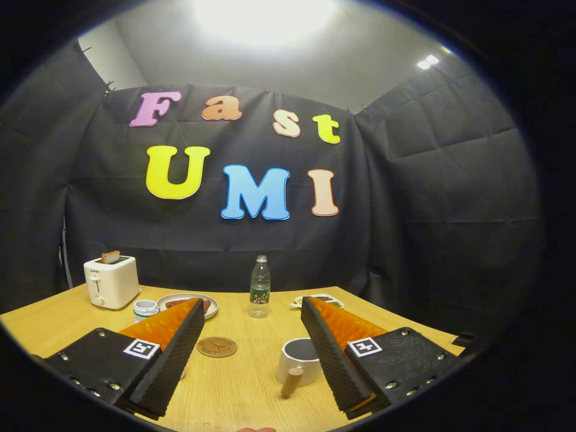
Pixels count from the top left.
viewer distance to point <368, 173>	115.9 centimeters
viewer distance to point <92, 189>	60.3 centimeters
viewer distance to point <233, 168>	91.4 centimeters
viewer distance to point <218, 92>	92.0 centimeters
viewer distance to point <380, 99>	101.0 centimeters
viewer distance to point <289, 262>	97.2 centimeters
